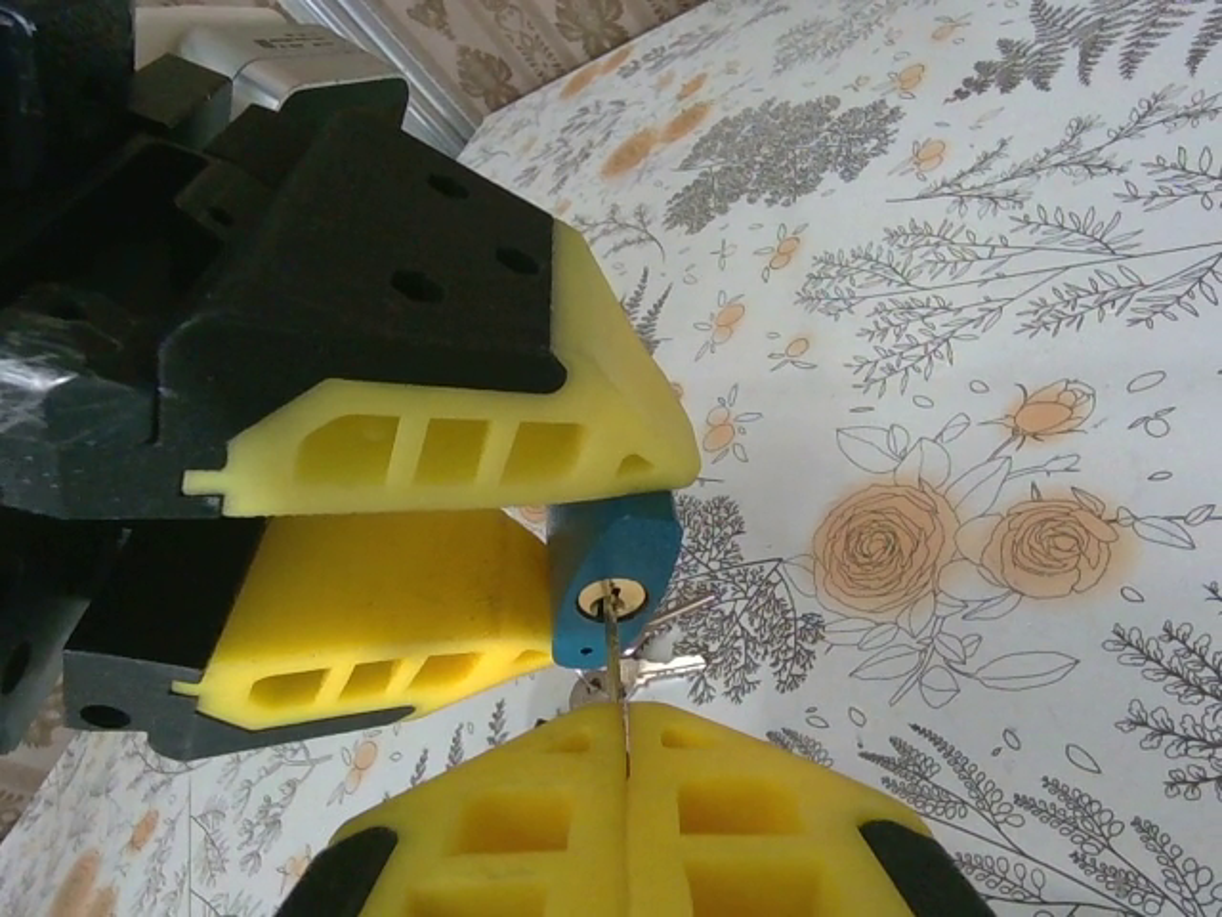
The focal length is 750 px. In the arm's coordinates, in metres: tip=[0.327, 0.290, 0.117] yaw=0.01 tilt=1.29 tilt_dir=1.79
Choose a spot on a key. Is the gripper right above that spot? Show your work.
Key: at (613, 650)
Spot straight below the gripper: (924, 908)
Error right in the picture ≈ -0.009 m
Error up in the picture ≈ 0.021 m
Picture right, in the arm's axes = (cos(yaw), sin(yaw)) = (cos(0.01), sin(0.01)) = (1.000, 0.010)
Picture up, in the arm's axes = (-sin(yaw), cos(yaw)) = (-0.010, 1.000)
Move = error right × picture right + error up × picture up = -0.009 × (1.000, 0.010) + 0.021 × (-0.010, 1.000) = (-0.009, 0.021) m
Goal = tip + move = (0.327, 0.290) + (-0.009, 0.021) = (0.318, 0.311) m
Distance to move = √((-0.009)² + 0.021²) = 0.023 m
Lined up (within 0.02 m)? 0.023 ≥ 0.02, so no
